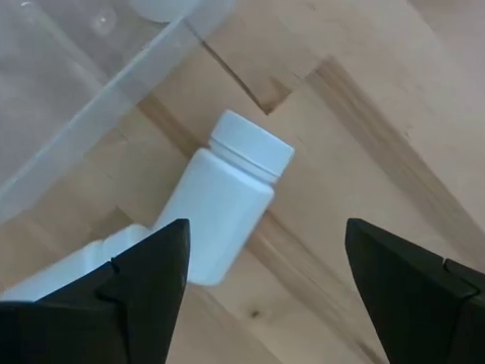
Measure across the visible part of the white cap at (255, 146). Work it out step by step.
Actual size ~ 3.4 cm
Edges: (216, 126), (287, 163)
Size in the image = sqrt((287 - 216)**2 + (163 - 126)**2) = 80 px
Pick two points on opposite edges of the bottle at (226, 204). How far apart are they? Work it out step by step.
Actual size ~ 3.7 cm
Edges: (182, 177), (256, 223)
Size in the image = sqrt((256 - 182)**2 + (223 - 177)**2) = 87 px
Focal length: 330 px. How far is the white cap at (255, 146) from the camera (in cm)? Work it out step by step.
Distance = focal length * actual size / size in the image = 330 * 3.4 / 80 = 14.0 cm
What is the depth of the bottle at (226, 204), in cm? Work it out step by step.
Distance = focal length * actual size / size in the image = 330 * 3.7 / 87 = 14.0 cm
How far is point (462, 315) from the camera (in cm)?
6.2
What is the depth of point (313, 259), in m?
0.178
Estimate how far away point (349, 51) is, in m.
0.163
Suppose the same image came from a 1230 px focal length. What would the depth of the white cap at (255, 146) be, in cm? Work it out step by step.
Distance = focal length * actual size / size in the image = 1230 * 3.4 / 80 = 52.3 cm
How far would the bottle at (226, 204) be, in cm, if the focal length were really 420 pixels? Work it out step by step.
Distance = focal length * actual size / size in the image = 420 * 3.7 / 87 = 17.9 cm
